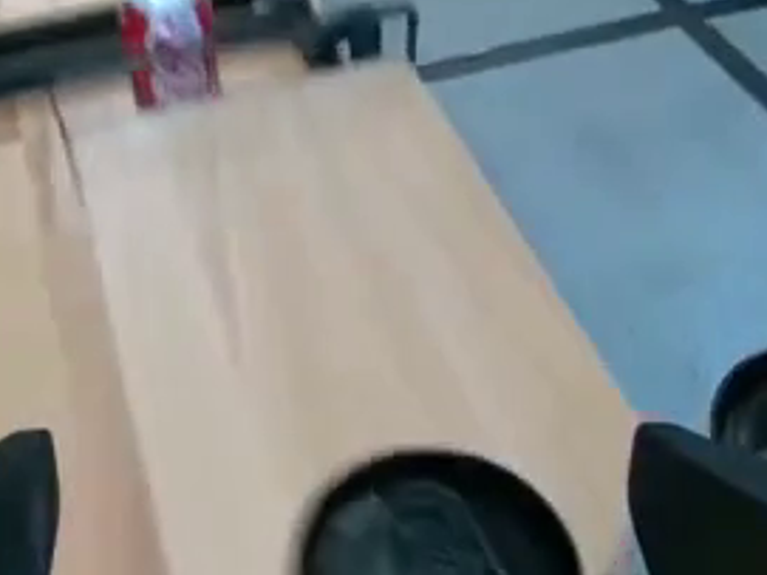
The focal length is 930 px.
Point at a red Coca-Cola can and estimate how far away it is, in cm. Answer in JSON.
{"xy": [165, 9], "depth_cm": 61.0}
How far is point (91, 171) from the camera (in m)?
0.479
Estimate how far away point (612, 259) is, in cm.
168.3
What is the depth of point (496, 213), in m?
0.444
